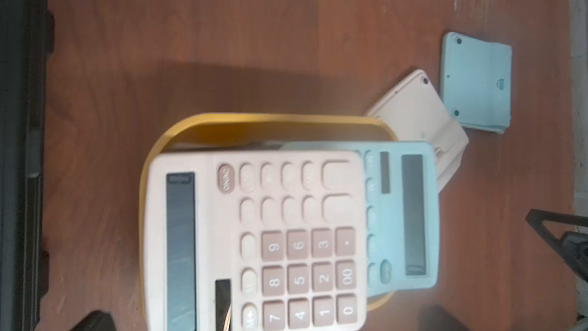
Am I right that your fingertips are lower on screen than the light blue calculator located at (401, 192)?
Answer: yes
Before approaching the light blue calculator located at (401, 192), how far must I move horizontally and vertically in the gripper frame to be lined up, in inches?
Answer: right: 4.5; down: 3.1
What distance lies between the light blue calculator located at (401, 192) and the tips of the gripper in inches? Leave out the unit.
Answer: 8.5
